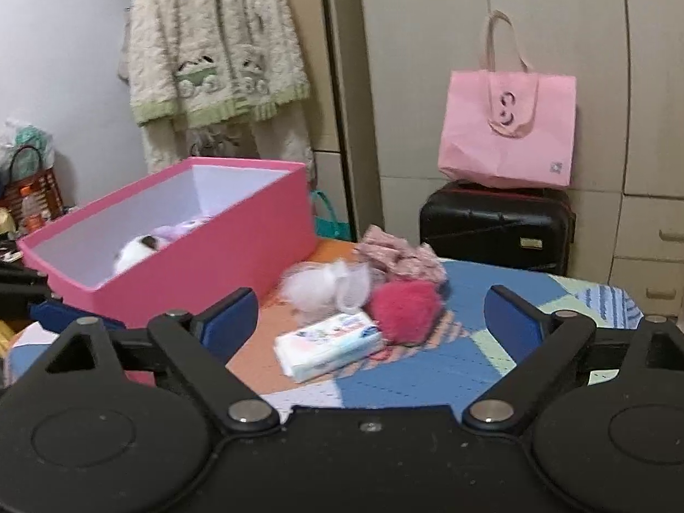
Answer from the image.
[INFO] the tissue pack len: 8.2 centimeters
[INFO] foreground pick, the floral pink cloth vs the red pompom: The red pompom
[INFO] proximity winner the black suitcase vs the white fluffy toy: The white fluffy toy
